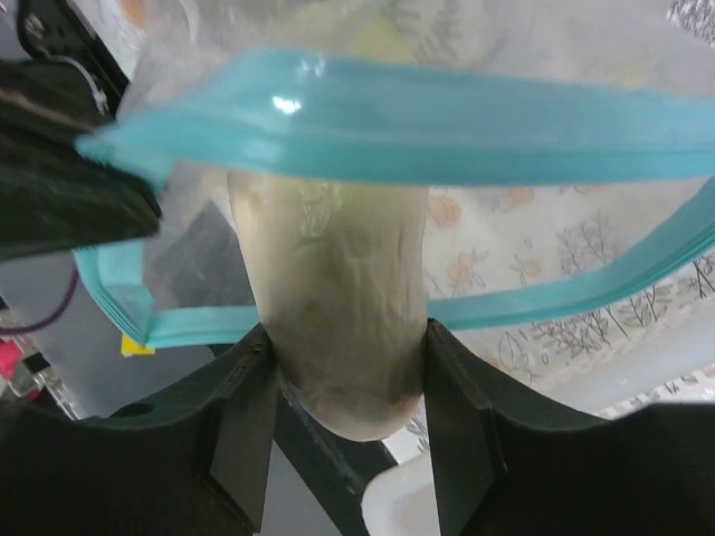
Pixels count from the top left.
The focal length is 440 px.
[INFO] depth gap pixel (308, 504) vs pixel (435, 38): 0.220 metres
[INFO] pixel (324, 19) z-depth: 0.090 metres
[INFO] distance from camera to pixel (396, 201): 0.099 metres
